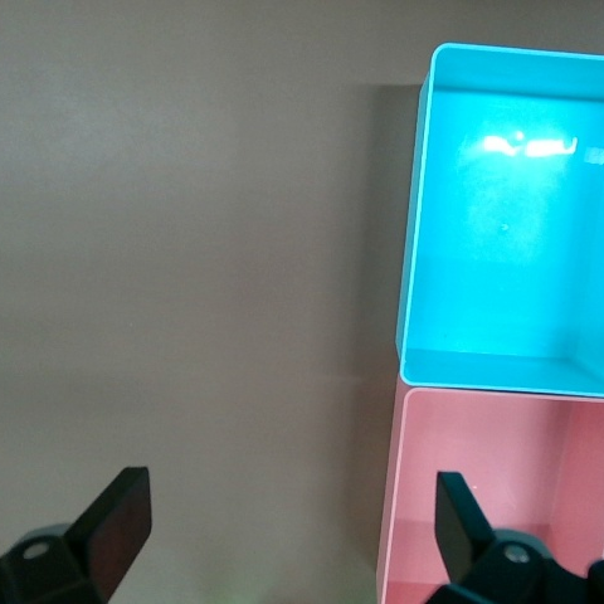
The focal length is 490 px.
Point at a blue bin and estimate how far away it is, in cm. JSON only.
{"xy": [548, 151], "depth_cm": 54.4}
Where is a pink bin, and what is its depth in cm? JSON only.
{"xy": [540, 458], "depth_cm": 61.0}
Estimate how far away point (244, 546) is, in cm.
63.0
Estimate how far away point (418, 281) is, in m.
0.570
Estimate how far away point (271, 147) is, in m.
0.539
